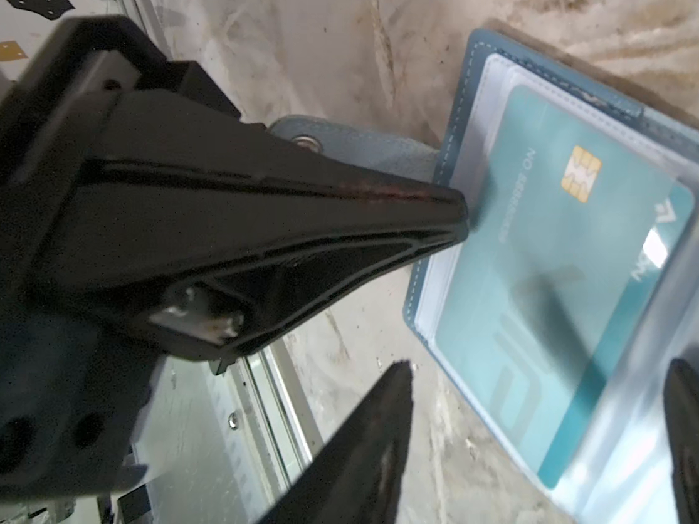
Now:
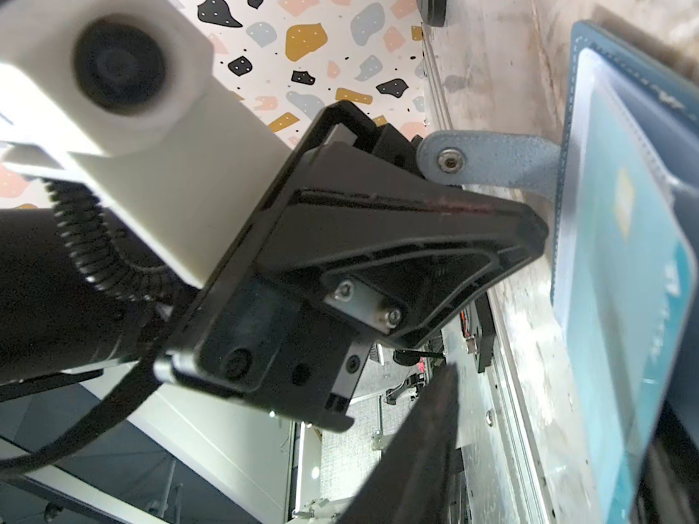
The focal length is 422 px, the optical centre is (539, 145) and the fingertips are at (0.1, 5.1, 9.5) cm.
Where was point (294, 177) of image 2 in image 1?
[62, 137]
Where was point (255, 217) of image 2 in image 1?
out of view
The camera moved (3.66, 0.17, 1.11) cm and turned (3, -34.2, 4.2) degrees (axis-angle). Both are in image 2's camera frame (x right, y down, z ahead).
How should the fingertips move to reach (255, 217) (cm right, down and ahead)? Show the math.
Same point in image 1: out of view, so can't triangulate
Depth: about 12.7 cm
Right of the camera: about -8.6 cm
Down from the camera: about 2.0 cm
From the fingertips = (right, down, depth) - fingertips = (-8.6, 2.0, 12.7) - (0.1, 5.1, 9.5) = (-8.7, -3.1, 3.2) cm
Is that point where the fingertips would close? no
